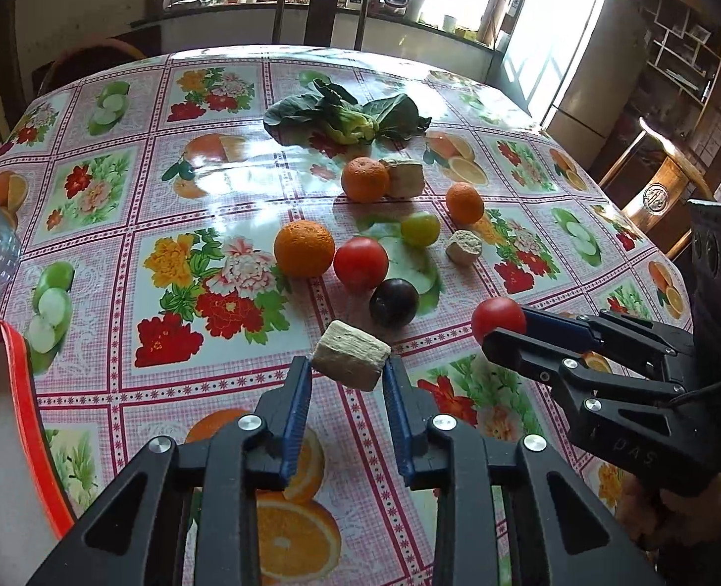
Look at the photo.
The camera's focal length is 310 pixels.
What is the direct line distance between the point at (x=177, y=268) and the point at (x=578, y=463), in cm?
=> approx. 29.3 centimetres
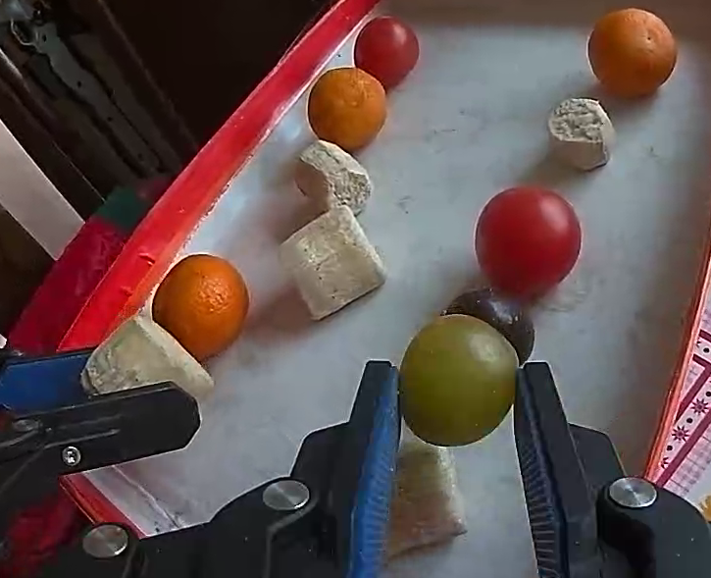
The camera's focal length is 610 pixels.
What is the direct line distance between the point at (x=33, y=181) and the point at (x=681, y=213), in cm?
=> approx. 264.3 centimetres
